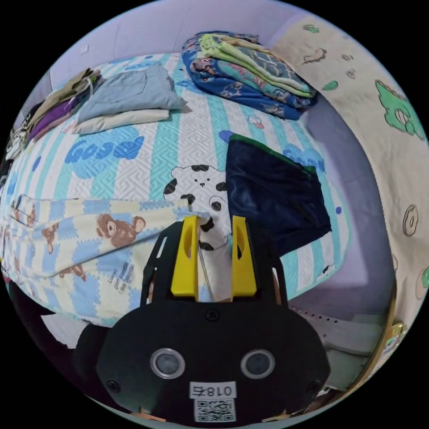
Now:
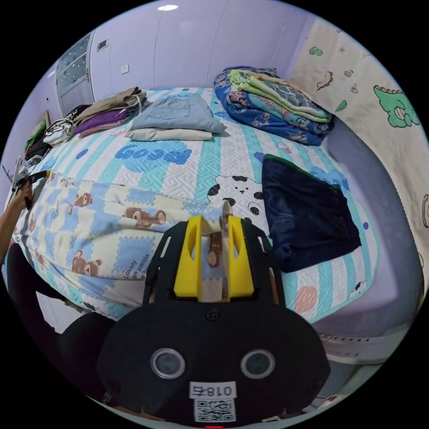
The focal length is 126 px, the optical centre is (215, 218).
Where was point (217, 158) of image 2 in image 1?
[174, 144]
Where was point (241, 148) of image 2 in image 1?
[204, 127]
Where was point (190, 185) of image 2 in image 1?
[144, 185]
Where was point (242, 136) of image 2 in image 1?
[207, 110]
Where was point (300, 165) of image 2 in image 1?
[272, 144]
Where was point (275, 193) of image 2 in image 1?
[240, 184]
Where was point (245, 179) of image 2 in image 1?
[206, 168]
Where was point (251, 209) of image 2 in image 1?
[213, 204]
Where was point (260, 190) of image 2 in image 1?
[223, 180]
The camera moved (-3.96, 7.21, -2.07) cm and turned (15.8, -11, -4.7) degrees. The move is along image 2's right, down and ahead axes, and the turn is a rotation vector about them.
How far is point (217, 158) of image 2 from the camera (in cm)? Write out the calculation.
Match in image 1: (174, 144)
Lens distortion: too large to triangulate
Estimated depth ~ 36.2 cm
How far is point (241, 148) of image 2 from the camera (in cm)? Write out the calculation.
Match in image 1: (204, 127)
Lens distortion: too large to triangulate
Estimated depth ~ 40.6 cm
